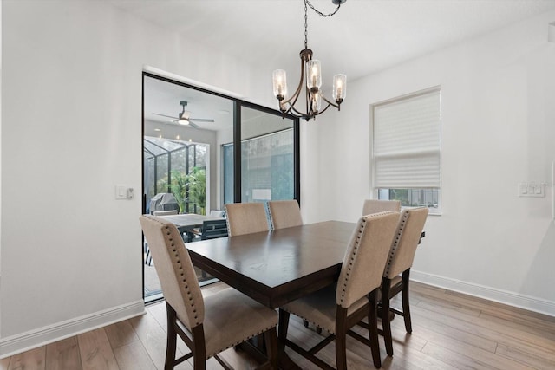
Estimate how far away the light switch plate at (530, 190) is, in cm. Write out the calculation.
Endpoints: (518, 189), (545, 189)
Real span ~ 25.3 cm
Span in pixels = 545 - 518 = 27 px
Focal length ~ 250 px
Depth = focal length * real span / span in pixels = 250 * 25.3 / 27 = 234.3 cm
